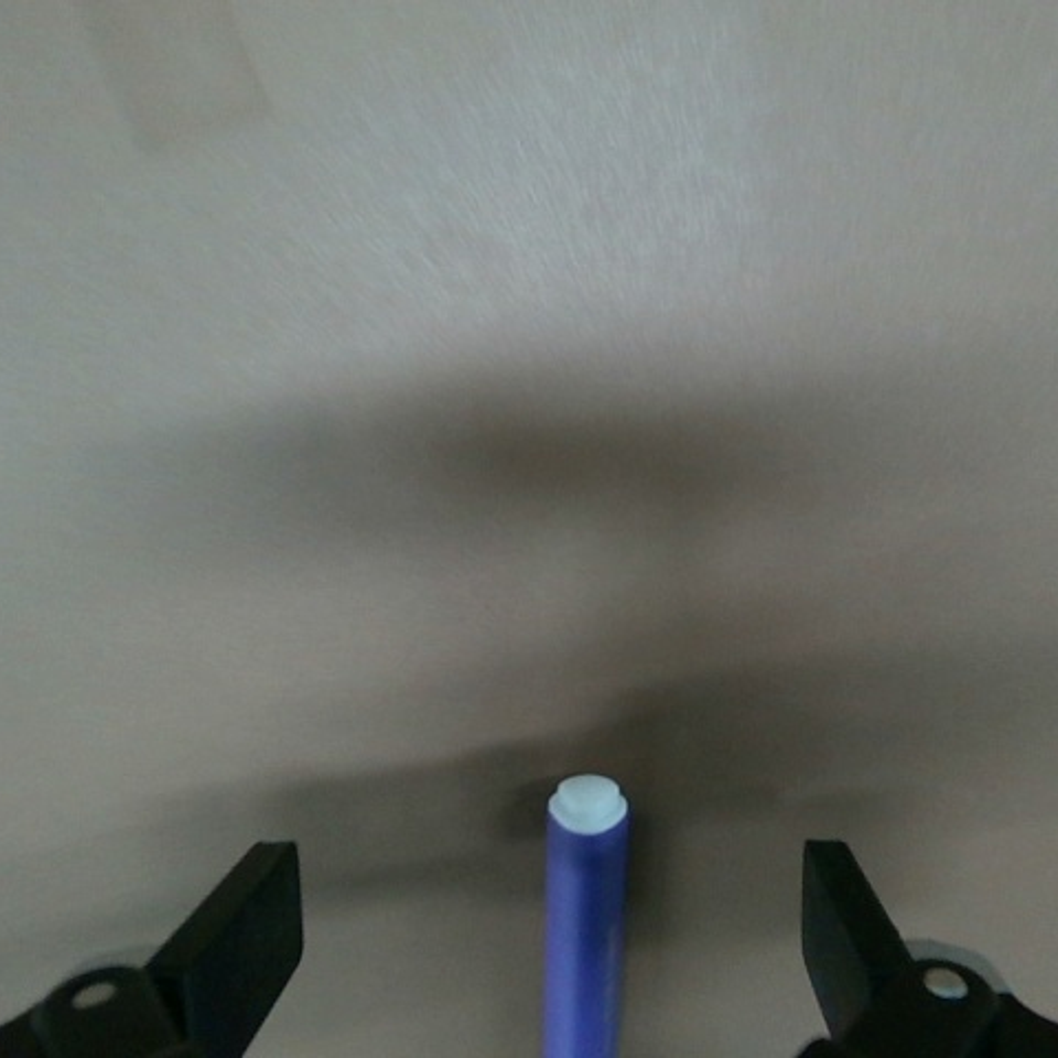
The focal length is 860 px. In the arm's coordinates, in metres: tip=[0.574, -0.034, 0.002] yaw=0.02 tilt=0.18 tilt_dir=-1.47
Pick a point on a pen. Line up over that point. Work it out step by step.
Pen: pixel (585, 924)
Spot straight below the gripper: (552, 861)
Offset right in the picture ≈ 0.006 m
Offset up in the picture ≈ -0.013 m
Picture right, in the arm's axes = (cos(yaw), sin(yaw)) = (cos(0.02), sin(0.02)) = (1.000, 0.020)
Picture up, in the arm's axes = (-sin(yaw), cos(yaw)) = (-0.020, 1.000)
Move = offset right × picture right + offset up × picture up = 0.006 × (1.000, 0.020) + (-0.013) × (-0.020, 1.000) = (0.006, -0.013) m
Goal = tip + move = (0.574, -0.034) + (0.006, -0.013) = (0.580, -0.047) m
Length of the move = √(0.006² + (-0.013)²) = 0.014 m
Lined up already (within 0.02 m)? 0.014 < 0.02, so yes
